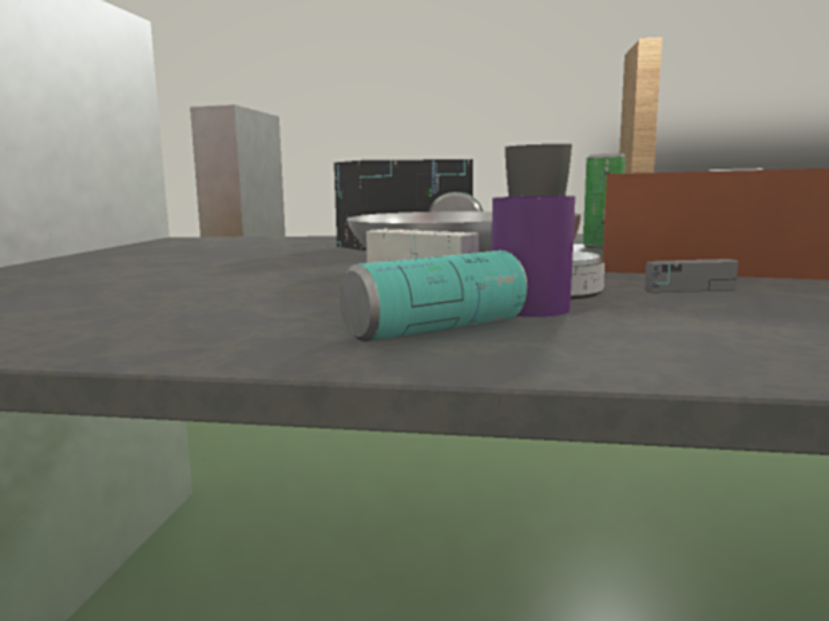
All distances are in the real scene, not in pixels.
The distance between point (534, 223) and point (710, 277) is 21.7 centimeters.
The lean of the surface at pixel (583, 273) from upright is 0 deg.
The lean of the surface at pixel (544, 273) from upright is 1 deg.
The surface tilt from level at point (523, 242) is 90 deg.
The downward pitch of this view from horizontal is 11 deg.
